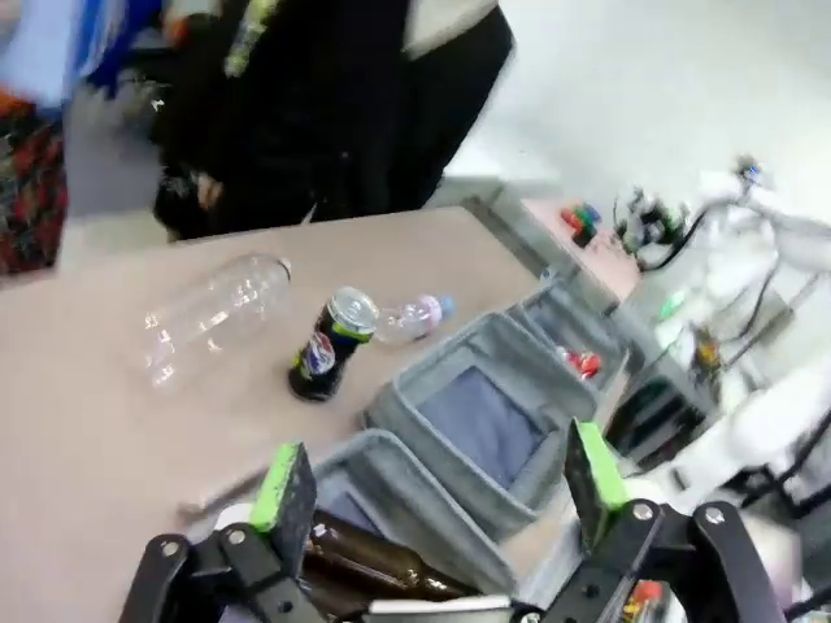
What's the black can near x=347, y=321's width in mm? Return JSON. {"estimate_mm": 46}
Checking: how far is the black can near x=347, y=321 from my camera right now in mm? Return JSON. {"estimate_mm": 454}
